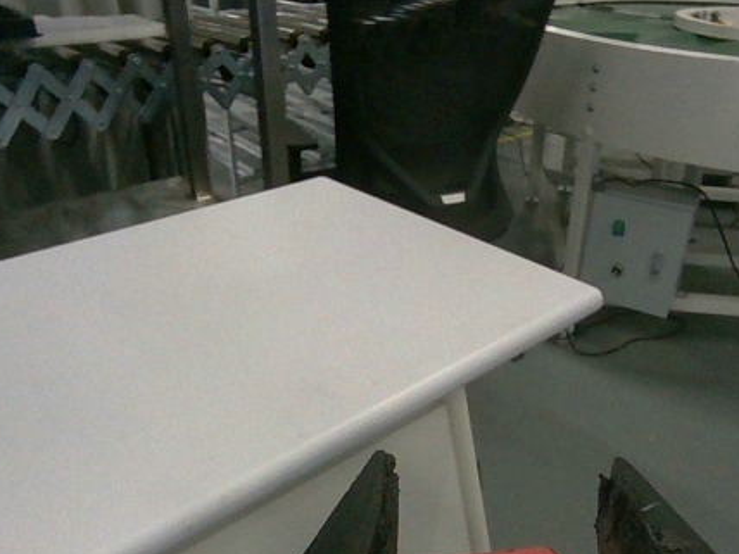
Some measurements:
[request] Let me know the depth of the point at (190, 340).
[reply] Roughly 64.0 centimeters
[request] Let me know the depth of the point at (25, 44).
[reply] Roughly 173.4 centimeters
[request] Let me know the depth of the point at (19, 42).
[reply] Roughly 173.1 centimeters
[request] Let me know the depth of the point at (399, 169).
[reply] Roughly 147.0 centimeters
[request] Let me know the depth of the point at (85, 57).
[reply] Roughly 174.3 centimeters
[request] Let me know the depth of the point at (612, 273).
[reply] Roughly 180.6 centimeters
